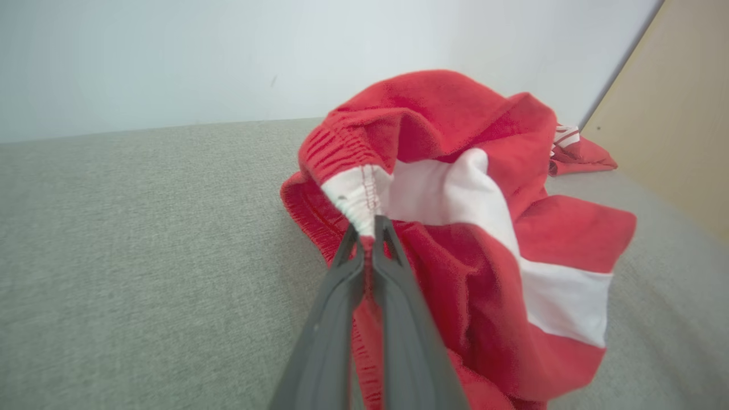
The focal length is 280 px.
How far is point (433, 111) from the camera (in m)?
0.12
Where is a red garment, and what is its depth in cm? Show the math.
Location: (426, 154)
Edge pixels: (352, 98), (603, 352)
Size in pixels = sqrt((603 - 352)^2 + (352 - 98)^2) = 357 px
Actual size: about 16.6 cm
Depth = focal length * actual size / size in pixels = 280 * 16.6 / 357 = 13.0 cm
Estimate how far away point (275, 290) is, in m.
0.16
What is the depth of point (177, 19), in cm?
34.9
